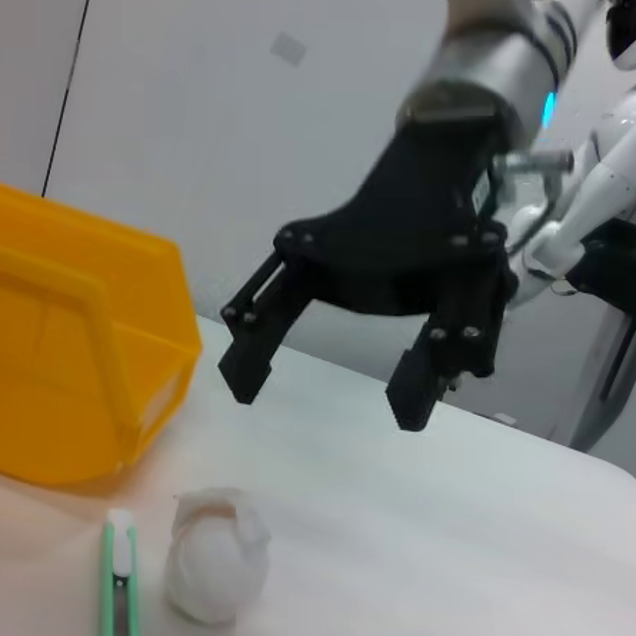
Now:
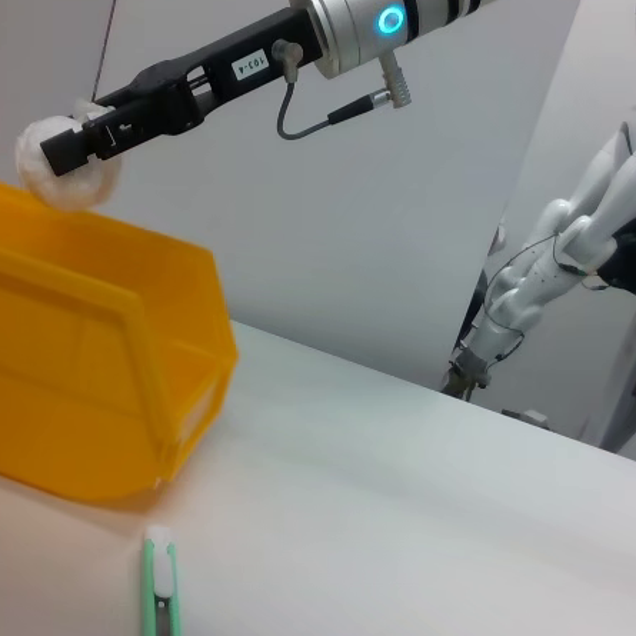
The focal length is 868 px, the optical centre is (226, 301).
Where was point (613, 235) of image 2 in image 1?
[581, 240]
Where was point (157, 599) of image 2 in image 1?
[116, 578]
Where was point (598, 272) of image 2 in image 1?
[566, 277]
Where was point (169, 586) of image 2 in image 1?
[128, 566]
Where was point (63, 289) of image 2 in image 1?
[27, 276]
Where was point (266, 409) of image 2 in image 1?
[232, 402]
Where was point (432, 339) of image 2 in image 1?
[397, 337]
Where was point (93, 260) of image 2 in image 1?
[61, 252]
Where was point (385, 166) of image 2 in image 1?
[353, 166]
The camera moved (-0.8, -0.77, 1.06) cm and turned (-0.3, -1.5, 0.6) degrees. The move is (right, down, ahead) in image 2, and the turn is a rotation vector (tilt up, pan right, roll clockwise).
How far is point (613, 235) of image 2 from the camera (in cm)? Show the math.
Match in image 1: (581, 240)
Lens distortion: small
Without the rotation = (581, 240) rotated by (0.3, 1.5, -0.6) degrees = (607, 231)
Parallax in x = 607 - 613 = -6 px, too small to triangulate
Depth ≈ 188.5 cm
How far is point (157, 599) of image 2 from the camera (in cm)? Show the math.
Match in image 1: (116, 578)
Lens distortion: small
Without the rotation = (116, 578) rotated by (0.3, 1.5, -0.6) degrees = (142, 573)
Parallax in y = 573 - 599 = -26 px
Pixels from centre = 573 - 301 = 272 px
Depth = (focal length * move down - pixels from centre * move ahead) / parallax = (868 * (-0.77) - 272 * 1.06) / (-26) = (-668.36 - 288.32) / (-26) = -956.68 / (-26) = 36.8 cm
